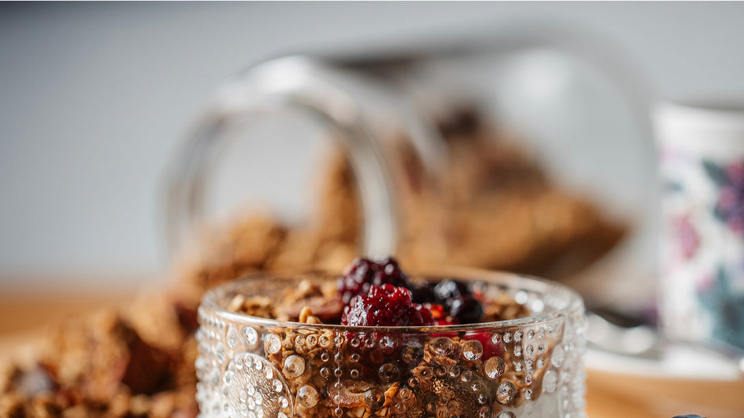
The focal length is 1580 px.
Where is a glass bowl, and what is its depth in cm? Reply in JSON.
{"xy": [394, 405], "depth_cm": 37.9}
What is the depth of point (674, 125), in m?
0.510
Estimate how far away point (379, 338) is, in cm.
37.9
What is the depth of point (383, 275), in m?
0.421
